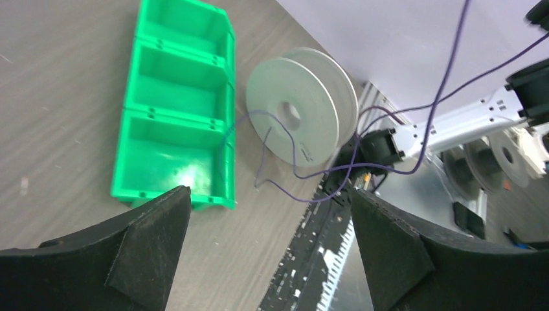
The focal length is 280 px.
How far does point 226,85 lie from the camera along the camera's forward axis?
51.3cm

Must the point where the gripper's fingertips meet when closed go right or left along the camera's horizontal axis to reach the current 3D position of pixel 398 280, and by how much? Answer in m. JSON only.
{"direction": "right", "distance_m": 0.043}

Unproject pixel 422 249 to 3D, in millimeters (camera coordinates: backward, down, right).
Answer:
(-77, 25, 41)

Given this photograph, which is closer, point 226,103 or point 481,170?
point 226,103

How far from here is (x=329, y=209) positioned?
0.59 m

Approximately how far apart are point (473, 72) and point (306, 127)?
510 millimetres

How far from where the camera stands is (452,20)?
622mm

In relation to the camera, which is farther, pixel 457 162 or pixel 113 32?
pixel 457 162

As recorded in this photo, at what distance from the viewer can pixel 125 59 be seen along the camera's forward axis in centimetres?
47.7

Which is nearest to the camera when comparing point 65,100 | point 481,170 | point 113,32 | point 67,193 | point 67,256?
point 67,256

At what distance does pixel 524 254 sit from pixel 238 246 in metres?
0.46

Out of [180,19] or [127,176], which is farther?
[180,19]

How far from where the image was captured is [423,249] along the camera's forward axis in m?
0.08

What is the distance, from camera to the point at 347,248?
584 mm

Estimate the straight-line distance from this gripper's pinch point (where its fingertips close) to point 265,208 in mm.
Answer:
380

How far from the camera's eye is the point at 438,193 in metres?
0.82

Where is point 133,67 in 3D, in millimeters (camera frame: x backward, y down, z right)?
(-398, -129, -202)

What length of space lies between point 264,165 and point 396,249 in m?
0.46

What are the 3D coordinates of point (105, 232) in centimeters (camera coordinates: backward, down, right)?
(-8.3, 2.2, -5.0)

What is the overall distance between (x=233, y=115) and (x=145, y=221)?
42.6 centimetres

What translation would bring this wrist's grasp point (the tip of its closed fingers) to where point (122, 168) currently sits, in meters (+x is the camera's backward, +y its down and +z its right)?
(-0.200, -0.004, -0.188)

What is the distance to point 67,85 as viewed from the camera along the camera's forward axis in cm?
41.9

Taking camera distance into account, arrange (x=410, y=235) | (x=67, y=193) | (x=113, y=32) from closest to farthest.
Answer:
(x=410, y=235)
(x=67, y=193)
(x=113, y=32)

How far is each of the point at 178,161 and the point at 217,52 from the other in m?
0.25

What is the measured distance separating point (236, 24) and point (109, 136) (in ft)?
1.24

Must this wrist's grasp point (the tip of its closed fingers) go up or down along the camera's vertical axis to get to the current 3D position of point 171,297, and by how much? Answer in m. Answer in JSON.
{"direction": "down", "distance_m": 0.183}

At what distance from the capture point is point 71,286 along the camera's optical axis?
0.06 metres
